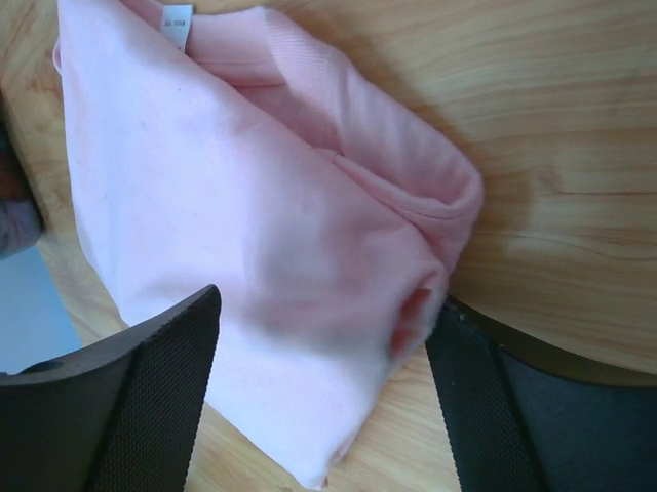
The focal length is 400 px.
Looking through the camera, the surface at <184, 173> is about 16.7 centimeters away.
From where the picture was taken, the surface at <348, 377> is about 13.1 centimeters away.
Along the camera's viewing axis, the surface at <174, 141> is 16.5 centimeters out.
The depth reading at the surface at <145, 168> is 19.0 centimeters.
